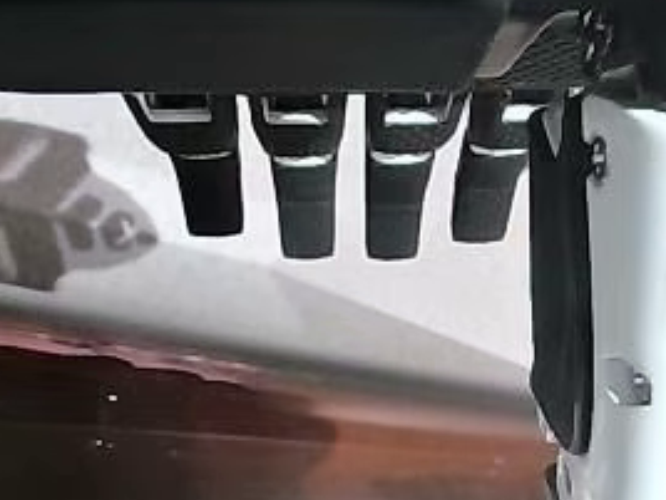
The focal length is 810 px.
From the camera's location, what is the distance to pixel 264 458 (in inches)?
9.04

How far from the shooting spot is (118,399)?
8.05 inches

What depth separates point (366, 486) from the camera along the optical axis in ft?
0.826

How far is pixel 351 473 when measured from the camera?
9.77 inches

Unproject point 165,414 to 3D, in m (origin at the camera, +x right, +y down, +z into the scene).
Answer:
(-0.044, 0.044, 0.212)

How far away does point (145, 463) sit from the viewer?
208 millimetres

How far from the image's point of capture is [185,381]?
8.53 inches

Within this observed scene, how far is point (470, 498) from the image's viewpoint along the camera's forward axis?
280 mm

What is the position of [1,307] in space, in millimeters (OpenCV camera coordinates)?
(-81, 14, 199)

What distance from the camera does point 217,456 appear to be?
221 millimetres

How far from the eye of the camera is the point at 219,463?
221 mm
